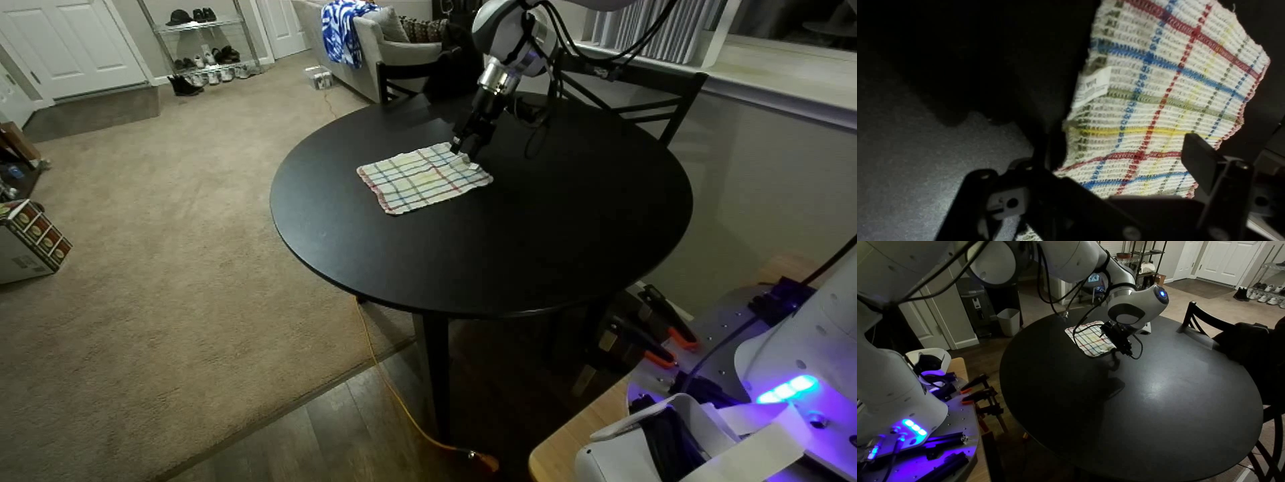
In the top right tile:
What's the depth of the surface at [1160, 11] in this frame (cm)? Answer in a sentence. The surface at [1160, 11] appears at a camera distance of 16.3 cm.
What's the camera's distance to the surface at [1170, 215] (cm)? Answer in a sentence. The surface at [1170, 215] lies at roughly 8.7 cm from the camera.
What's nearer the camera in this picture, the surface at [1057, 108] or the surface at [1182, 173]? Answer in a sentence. For the surface at [1057, 108] versus the surface at [1182, 173], closer to the camera is the surface at [1057, 108].
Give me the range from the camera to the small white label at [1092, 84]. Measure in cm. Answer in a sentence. The distance between the lens and the small white label at [1092, 84] is 15.6 cm.
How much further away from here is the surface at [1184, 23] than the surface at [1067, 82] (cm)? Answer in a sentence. The difference in camera distance, the surface at [1184, 23] minus the surface at [1067, 82], is 3.1 cm.
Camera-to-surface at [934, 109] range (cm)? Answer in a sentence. From the viewpoint of this photo, the surface at [934, 109] is 11.6 cm away.
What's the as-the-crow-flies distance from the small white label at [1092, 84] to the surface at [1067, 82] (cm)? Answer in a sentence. Between the small white label at [1092, 84] and the surface at [1067, 82], the distance is 1.6 cm.
